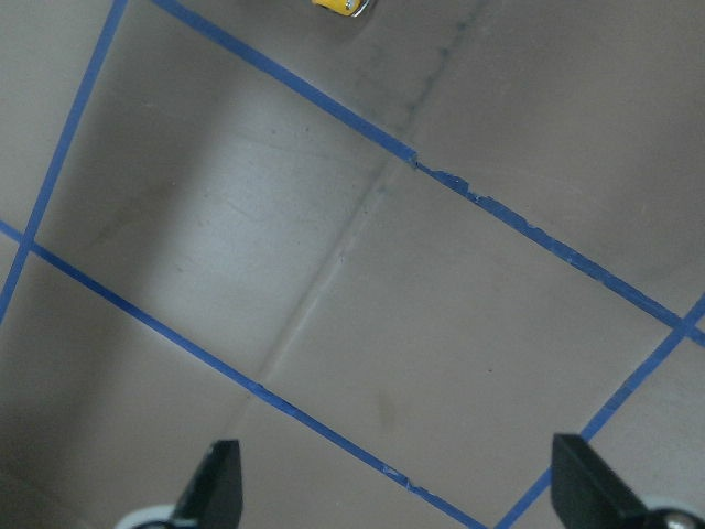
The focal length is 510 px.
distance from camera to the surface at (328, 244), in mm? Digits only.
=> 406
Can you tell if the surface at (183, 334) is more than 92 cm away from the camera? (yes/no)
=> no
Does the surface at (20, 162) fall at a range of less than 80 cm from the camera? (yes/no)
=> yes
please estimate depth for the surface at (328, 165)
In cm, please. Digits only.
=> 39.1
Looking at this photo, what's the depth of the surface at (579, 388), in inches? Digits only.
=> 15.8
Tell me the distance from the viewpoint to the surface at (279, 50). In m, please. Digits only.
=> 0.376
